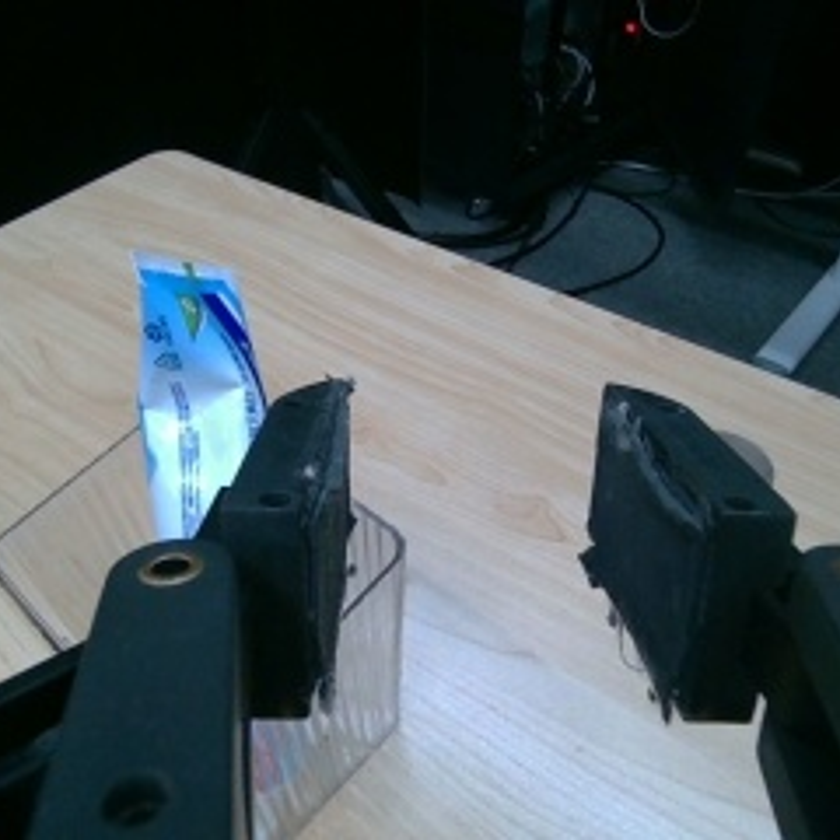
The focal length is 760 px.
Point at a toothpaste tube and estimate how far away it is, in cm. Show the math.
Position in the image: (197, 365)
Opposite edges: (138, 396), (264, 392)
Apparent size = sqrt((264 - 138)**2 + (396 - 392)**2) = 126 px
True size ~ 4.2 cm
Distance from the camera = focal length * true size / apparent size = 760 * 4.2 / 126 = 25.3 cm
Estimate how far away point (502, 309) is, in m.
0.49
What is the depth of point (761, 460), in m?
0.40
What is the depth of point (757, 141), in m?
1.91
